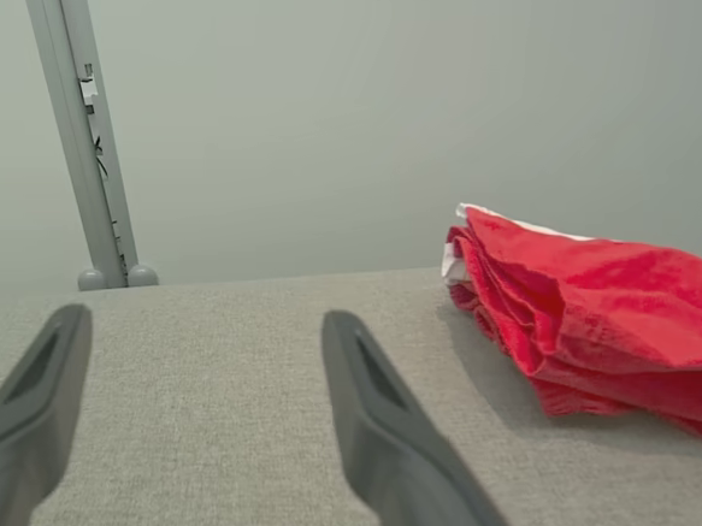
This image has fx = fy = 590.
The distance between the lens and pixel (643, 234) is 79.4 cm.
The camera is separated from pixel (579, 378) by 27.9 cm.
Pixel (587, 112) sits 72.5 cm from the camera.
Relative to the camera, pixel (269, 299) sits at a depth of 42.7 cm.
